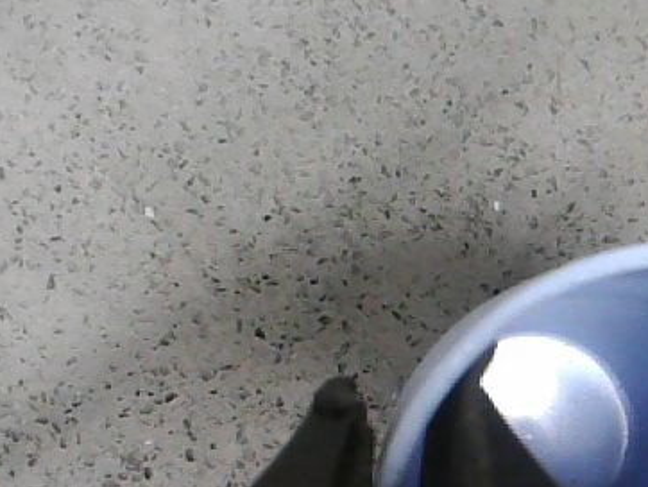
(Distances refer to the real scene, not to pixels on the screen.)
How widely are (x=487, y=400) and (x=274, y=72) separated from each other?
0.145 m

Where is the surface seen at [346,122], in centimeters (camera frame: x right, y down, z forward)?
(0.6, -3.2, 23.1)

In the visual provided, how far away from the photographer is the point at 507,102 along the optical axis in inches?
9.00

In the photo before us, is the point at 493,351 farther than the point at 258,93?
No

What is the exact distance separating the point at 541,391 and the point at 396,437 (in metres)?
0.083

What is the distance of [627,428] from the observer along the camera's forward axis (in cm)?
17.4

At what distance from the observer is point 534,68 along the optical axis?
23.0cm

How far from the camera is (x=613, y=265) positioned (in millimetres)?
105

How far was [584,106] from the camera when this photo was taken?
0.227 m

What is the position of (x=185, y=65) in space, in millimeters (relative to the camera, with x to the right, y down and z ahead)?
(-36, -47, 237)

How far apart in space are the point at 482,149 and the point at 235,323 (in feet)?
0.254

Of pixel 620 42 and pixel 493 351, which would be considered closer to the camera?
pixel 493 351

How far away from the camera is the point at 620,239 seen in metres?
0.219

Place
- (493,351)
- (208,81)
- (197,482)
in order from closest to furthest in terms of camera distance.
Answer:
(493,351)
(197,482)
(208,81)

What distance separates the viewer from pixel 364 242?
224 mm

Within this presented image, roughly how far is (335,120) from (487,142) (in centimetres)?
4.0

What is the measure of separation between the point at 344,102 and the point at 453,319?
2.51 inches

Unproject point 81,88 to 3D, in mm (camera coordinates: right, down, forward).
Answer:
(-63, -40, 238)

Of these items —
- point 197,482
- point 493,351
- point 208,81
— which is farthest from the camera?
point 208,81

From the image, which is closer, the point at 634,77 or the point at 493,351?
the point at 493,351

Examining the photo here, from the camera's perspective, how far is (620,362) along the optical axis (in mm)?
168

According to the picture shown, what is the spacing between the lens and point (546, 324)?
17.1cm

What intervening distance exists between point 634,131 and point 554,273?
0.134 m
